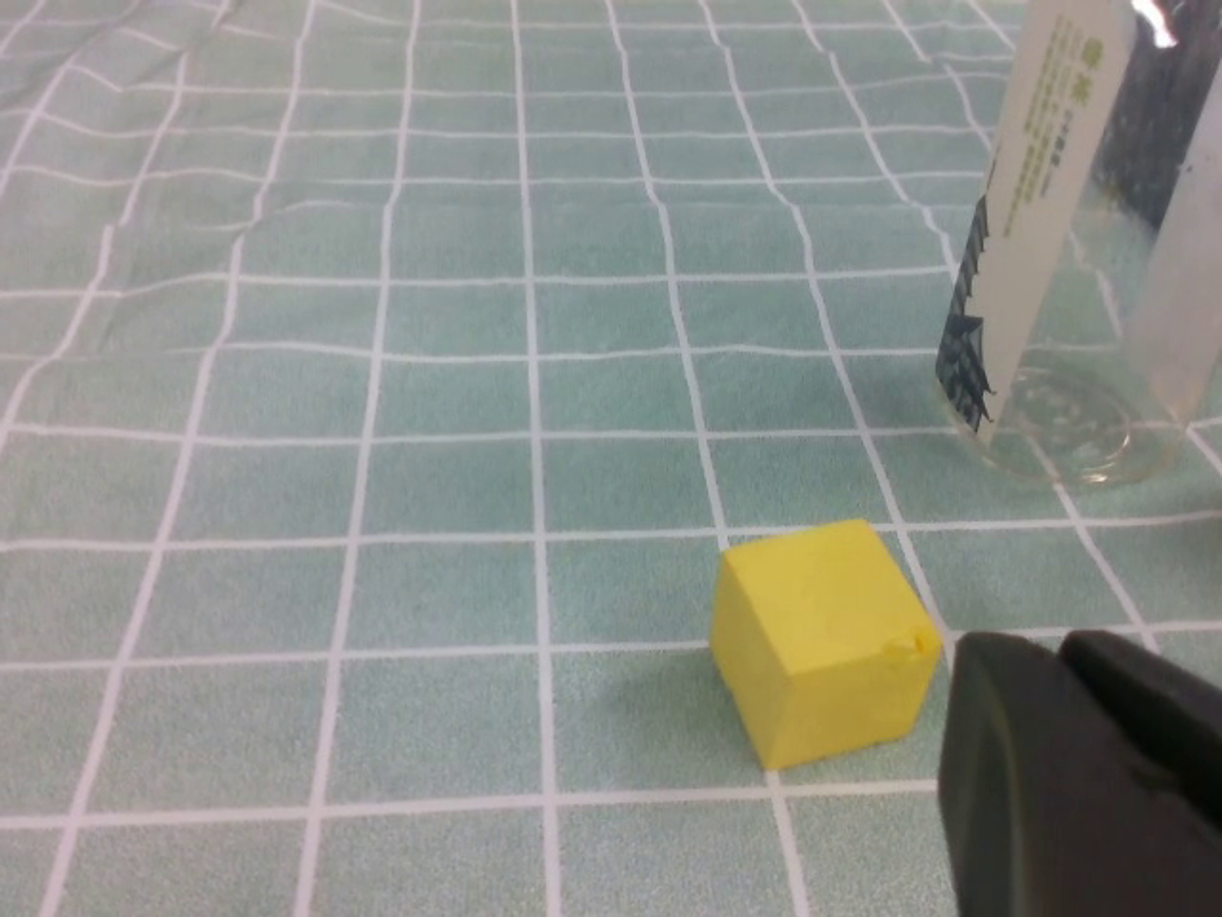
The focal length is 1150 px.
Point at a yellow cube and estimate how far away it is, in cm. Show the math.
Location: (825, 640)
Endpoints: (796, 534), (853, 748)
Span in pixels = sqrt((853 - 796)**2 + (748 - 534)**2) = 221 px
Physical span ~ 4.7 cm
Distance from the camera = focal length * physical span / span in pixels = 1150 * 4.7 / 221 = 24.5 cm
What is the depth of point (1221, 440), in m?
0.333
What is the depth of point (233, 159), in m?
0.445
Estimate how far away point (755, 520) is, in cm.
30.5
